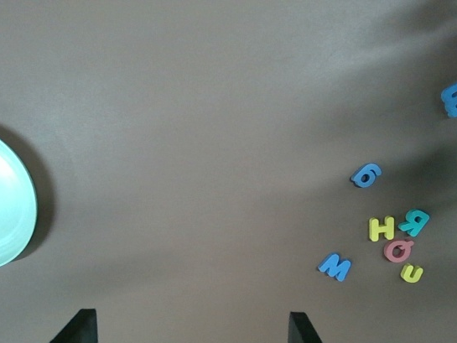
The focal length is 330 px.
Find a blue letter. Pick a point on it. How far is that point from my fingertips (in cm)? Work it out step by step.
Where the fingertips would meet: at (193, 327), depth ≈ 16.4 cm
Blue letter: at (331, 266), depth ≈ 44.5 cm
Ahead = object depth − fingertip depth = 44.5 − 16.4 = 28.1 cm
Right of the fingertips ≈ 17.2 cm
Down from the fingertips ≈ 2.2 cm
Distance = √(ahead² + right² + down²) = √(28.1² + 17.2² + 2.2²) = 33.0 cm
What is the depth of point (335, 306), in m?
0.467
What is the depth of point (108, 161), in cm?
41.8
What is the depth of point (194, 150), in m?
0.413
